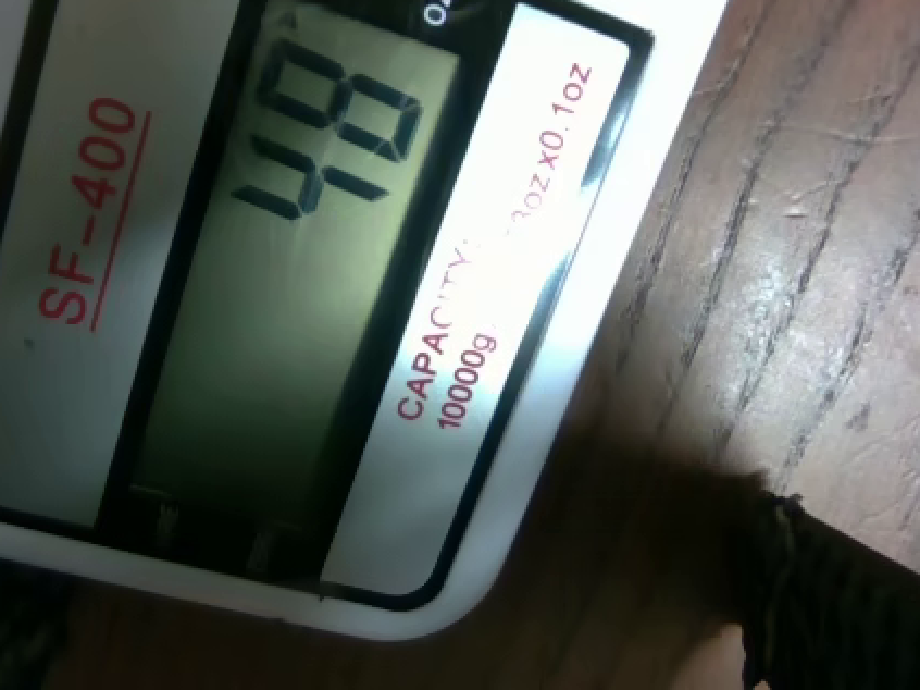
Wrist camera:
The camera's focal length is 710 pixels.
What's the end-effector-frame vertical offset between the gripper's line and the scale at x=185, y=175? Measure in meters. Reply in plain English.

Around 0.052 meters up, I think.

How far does the display at x=346, y=88 sit from the gripper fingertips? Measure in meters. Reply in plain English.

0.060 meters from the fingertips.

Tell me the sideways offset of the scale relative to the end effector. Measure in meters. Reply in plain English.

Around 0.021 meters left.

How much distance separates the camera from the scale? Measure in meters. Reply in plain English.

It's about 0.070 meters away.

